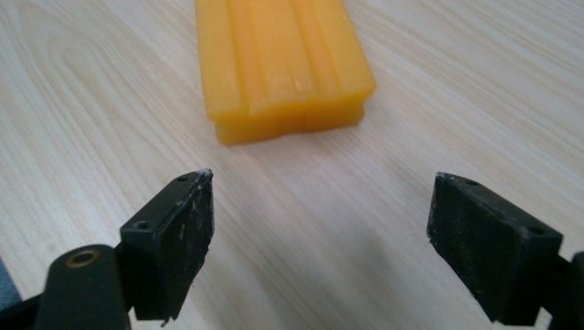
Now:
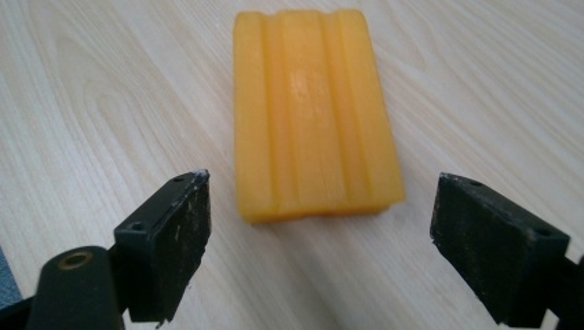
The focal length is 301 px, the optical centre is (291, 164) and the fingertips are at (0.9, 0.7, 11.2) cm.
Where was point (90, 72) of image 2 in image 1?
[54, 30]
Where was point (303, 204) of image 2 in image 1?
[273, 101]
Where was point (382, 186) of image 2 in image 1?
[351, 78]
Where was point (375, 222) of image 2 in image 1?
[354, 133]
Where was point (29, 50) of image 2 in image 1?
out of view
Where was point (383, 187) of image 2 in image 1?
[352, 78]
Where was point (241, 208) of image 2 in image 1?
[210, 111]
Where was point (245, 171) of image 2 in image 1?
[211, 77]
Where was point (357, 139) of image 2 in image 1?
[322, 43]
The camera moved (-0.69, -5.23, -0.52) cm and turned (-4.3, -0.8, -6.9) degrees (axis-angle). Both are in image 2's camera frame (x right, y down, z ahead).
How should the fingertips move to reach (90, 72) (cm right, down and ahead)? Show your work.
In image 1: (54, 30)
Lens distortion: small
Corrected for the turn = (54, 30) rotated by (4.3, 0.8, 6.9) degrees = (71, -25)
Disparity in y = -25 − 72 = -97 px
Pixels from centre = -25 − 164 = -189 px
Depth = (focal length × move down − pixels from centre × move ahead) / disparity = (301 × (-5.23) − (-189) × (-0.52)) / (-97) = (-1574.23 − 98.28) / (-97) = -1672.51 / (-97) = 17.2 cm
Right of the camera ≈ -11.7 cm
Down from the camera ≈ -5.4 cm
Offset = (right, down, depth) − fingertips = (-11.7, -5.4, 17.2) − (0.9, 0.7, 11.2) = (-12.6, -6.1, 6.0) cm
Between the fingers? no
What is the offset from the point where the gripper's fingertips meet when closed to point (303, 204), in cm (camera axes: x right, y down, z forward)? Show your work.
In image 1: (273, 101)
Lens distortion: small
Corrected for the turn = (273, 101) rotated by (4.3, 0.8, 6.9) degrees = (286, 76)
Disparity in y = 76 − 204 = -128 px
Pixels from centre = 76 − 164 = -88 px
Depth = (focal length × move down − pixels from centre × move ahead) / disparity = (301 × (-5.23) − (-88) × (-0.52)) / (-128) = (-1574.23 − 45.76) / (-128) = -1619.99 / (-128) = 12.7 cm
Right of the camera = (x − centre x) × depth / focal length = (303 − 291) × 12.7 / 301 = 0.5 cm
Down from the camera = (y − centre y) × depth / focal length = (204 − 164) × 12.7 / 301 = 1.7 cm
Offset = (right, down, depth) − fingertips = (0.5, 1.7, 12.7) − (0.9, 0.7, 11.2) = (-0.4, 1.0, 1.5) cm
Between the fingers? maybe
